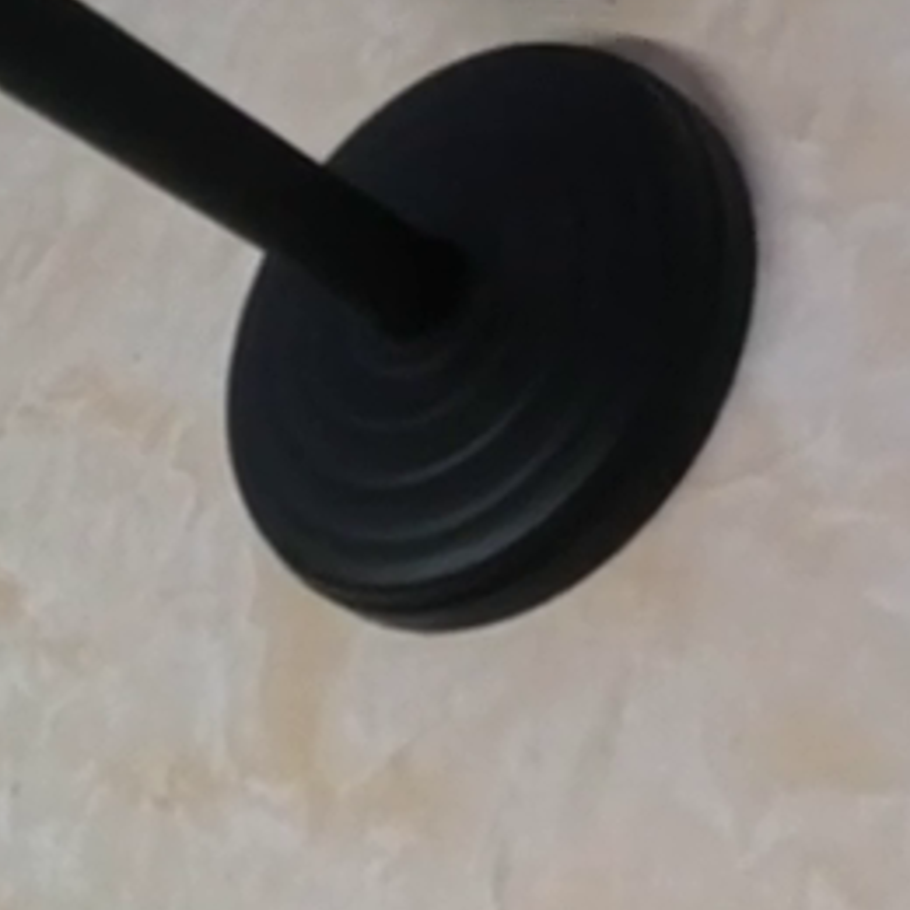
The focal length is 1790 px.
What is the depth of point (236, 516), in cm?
34.9
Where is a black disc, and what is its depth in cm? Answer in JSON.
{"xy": [442, 477], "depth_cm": 29.8}
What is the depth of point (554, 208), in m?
0.308
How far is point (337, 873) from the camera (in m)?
0.301
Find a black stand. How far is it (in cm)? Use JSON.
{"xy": [491, 337], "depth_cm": 30.3}
